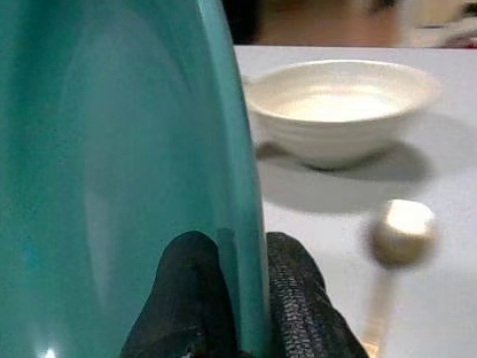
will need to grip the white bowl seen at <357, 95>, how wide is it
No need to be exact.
Around 0.12 m, I'd say.
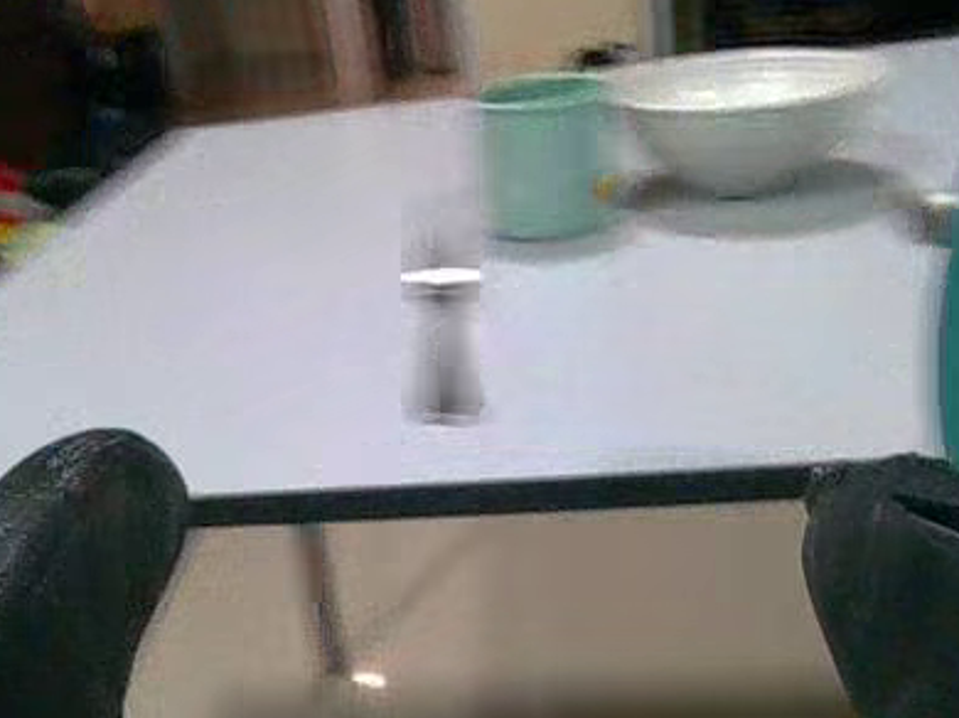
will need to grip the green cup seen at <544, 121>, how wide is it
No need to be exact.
Around 0.07 m, I'd say.
